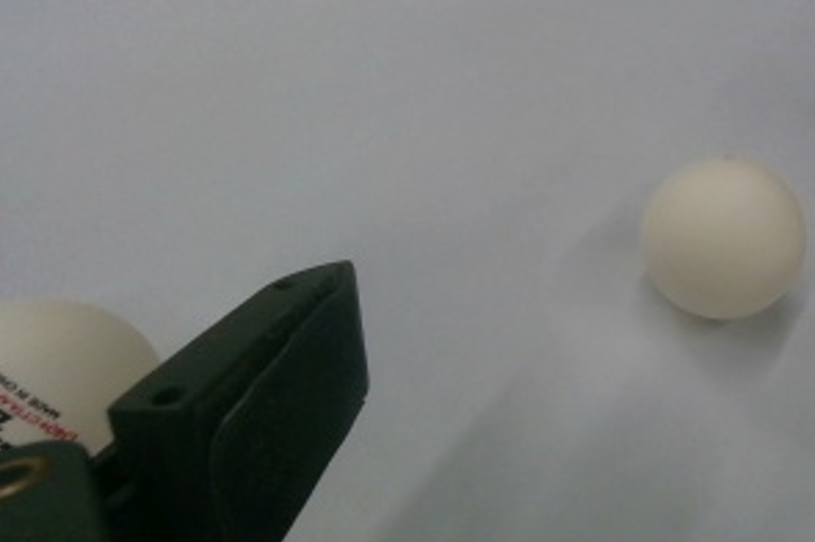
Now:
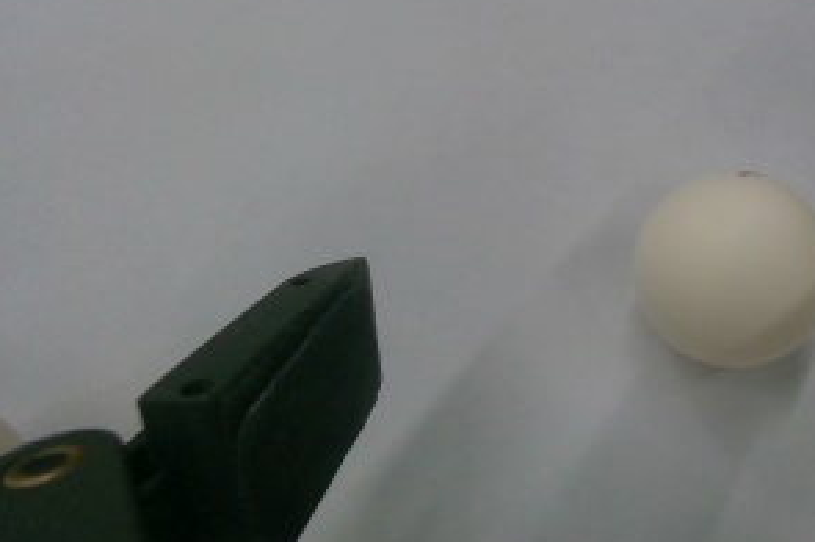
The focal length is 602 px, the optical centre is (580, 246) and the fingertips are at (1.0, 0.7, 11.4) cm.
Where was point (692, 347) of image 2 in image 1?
[693, 302]
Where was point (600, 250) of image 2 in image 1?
[612, 237]
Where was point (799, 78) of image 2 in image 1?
[784, 101]
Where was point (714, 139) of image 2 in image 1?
[709, 150]
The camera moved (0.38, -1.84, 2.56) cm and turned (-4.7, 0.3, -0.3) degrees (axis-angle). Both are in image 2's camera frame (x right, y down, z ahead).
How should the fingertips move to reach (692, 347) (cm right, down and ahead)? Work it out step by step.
In image 1: (693, 302)
Lens distortion: small
Without the rotation = (693, 302) rotated by (4.7, -0.3, 0.3) degrees = (689, 253)
Disparity in y = 253 − 347 = -94 px
Pixels from centre = 253 − 246 = 7 px
Depth = (focal length × move down − pixels from centre × move ahead) / disparity = (602 × (-1.84) − 7 × 2.56) / (-94) = (-1107.68 − 17.92) / (-94) = -1125.6 / (-94) = 12.0 cm
Right of the camera = (x − centre x) × depth / focal length = (692 − 580) × 12.0 / 602 = 2.2 cm
Down from the camera = (y − centre y) × depth / focal length = (347 − 246) × 12.0 / 602 = 2.0 cm
Offset = (right, down, depth) − fingertips = (2.2, 2.0, 12.0) − (1.0, 0.7, 11.4) = (1.2, 1.3, 0.6) cm
Would closing now pinch that exact spot? maybe
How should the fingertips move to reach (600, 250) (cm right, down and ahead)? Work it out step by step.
In image 1: (612, 237)
Lens distortion: small
Without the rotation = (612, 237) rotated by (4.7, -0.3, 0.3) degrees = (609, 188)
Disparity in y = 188 − 250 = -62 px
Pixels from centre = 188 − 246 = -58 px
Depth = (focal length × move down − pixels from centre × move ahead) / disparity = (602 × (-1.84) − (-58) × 2.56) / (-62) = (-1107.68 − (-148.48)) / (-62) = -959.2 / (-62) = 15.5 cm
Right of the camera = (x − centre x) × depth / focal length = (600 − 580) × 15.5 / 602 = 0.5 cm
Down from the camera = (y − centre y) × depth / focal length = (250 − 246) × 15.5 / 602 = 0.1 cm
Offset = (right, down, depth) − fingertips = (0.5, 0.1, 15.5) − (1.0, 0.7, 11.4) = (-0.5, -0.6, 4.1) cm
Would closing now pinch that exact spot? no
